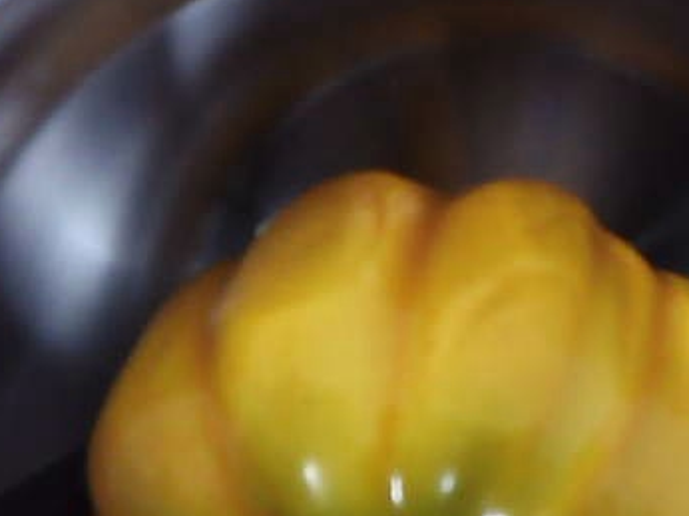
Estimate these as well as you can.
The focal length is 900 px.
1. How far is it from the surface at [228, 413] over to the surface at [415, 62]? A rough figure will do. Reply in plain English.
The segment joining the surface at [228, 413] and the surface at [415, 62] has a length of 7 cm.
2. depth from camera for the surface at [228, 413]
A rough figure will do. Reply in plain English.
Looking through the camera, the surface at [228, 413] is about 8 cm away.
3. How far is the surface at [564, 176] from where the picture was taken? A rough figure will do. Reply in plain English.
Seen from the camera, the surface at [564, 176] lies at a depth of 14 cm.
4. More than 30 cm between the camera and the surface at [415, 62]?
No
